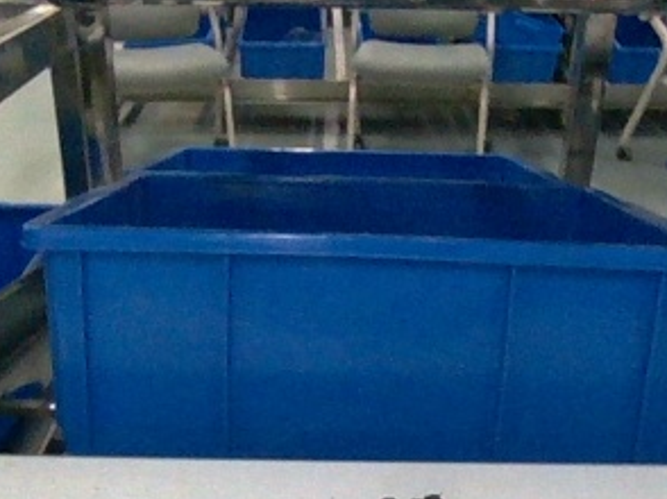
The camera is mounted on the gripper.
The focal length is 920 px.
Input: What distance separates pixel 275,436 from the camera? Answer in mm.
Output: 641 millimeters
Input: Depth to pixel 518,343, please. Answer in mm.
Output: 623 millimeters
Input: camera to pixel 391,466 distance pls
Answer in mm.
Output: 561 millimeters
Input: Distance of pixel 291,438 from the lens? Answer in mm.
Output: 641 millimeters
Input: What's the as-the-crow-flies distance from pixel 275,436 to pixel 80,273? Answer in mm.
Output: 176 millimeters
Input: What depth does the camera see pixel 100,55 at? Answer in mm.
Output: 1220 millimeters
